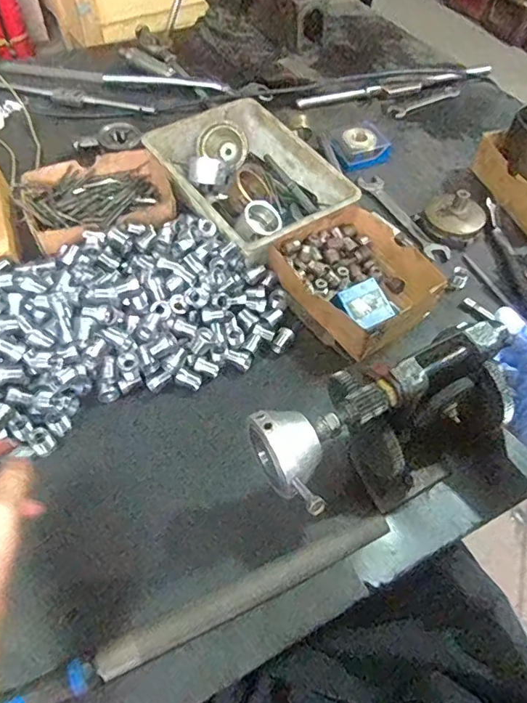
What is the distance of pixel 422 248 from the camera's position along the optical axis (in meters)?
0.650

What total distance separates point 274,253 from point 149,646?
38.6cm

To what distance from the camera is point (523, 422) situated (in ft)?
1.478

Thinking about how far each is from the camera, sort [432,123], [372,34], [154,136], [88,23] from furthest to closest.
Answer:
[88,23] > [372,34] > [432,123] > [154,136]

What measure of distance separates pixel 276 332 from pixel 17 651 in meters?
0.351

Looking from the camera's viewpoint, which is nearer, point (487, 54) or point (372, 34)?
point (372, 34)

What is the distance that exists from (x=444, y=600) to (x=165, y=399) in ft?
1.096

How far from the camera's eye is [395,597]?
0.511 m

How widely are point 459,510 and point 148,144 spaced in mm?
540

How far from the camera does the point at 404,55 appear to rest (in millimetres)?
957

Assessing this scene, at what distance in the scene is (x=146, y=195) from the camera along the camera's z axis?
64.2 centimetres

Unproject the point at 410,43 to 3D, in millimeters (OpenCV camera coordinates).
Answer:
(291, -609, 988)

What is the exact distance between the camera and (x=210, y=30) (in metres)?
0.905

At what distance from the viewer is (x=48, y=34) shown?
6.711ft

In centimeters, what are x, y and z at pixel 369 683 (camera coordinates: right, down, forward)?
(9.6, 30.0, 47.7)

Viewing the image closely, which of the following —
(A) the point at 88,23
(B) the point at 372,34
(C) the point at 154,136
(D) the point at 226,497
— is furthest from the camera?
(A) the point at 88,23

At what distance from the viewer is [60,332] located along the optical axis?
0.488 m

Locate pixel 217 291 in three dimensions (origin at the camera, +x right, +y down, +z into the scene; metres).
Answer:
(-0.051, -0.066, 0.559)

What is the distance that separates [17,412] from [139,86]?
59.6 cm

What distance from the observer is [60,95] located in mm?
787

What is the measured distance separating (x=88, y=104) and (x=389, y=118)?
482 mm

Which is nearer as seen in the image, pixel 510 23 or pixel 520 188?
pixel 520 188
